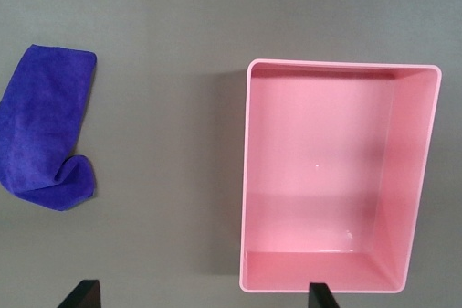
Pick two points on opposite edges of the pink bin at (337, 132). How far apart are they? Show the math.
True size ≈ 25.2 cm
Edge pixels: (244, 175), (422, 181)
Apparent size = √((422 − 244)² + (181 − 175)²) = 178 px
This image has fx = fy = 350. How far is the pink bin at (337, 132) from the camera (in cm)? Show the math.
Distance = focal length × true size / apparent size = 350 × 25.2 / 178 = 49.6 cm
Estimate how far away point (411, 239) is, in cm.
48.6
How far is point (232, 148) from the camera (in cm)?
55.2
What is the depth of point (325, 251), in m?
0.599
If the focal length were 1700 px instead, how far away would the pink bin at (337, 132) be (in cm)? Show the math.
Distance = focal length × true size / apparent size = 1700 × 25.2 / 178 = 240.7 cm
